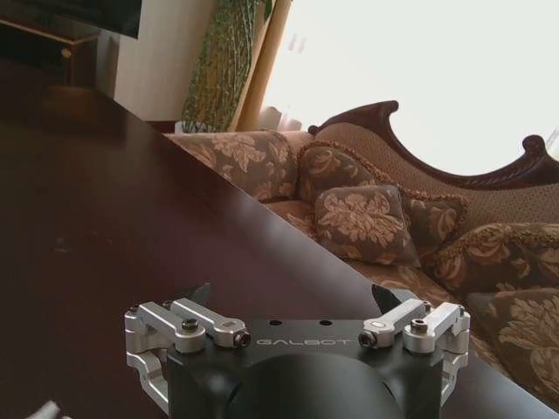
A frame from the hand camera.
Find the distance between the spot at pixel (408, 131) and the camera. ~2.04 m.
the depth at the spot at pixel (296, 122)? ~2.51 m.
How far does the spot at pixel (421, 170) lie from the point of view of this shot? ~1.45 m.
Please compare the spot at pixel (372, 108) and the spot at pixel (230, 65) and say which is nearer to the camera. The spot at pixel (372, 108).
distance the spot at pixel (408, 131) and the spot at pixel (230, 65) ~1.10 m.
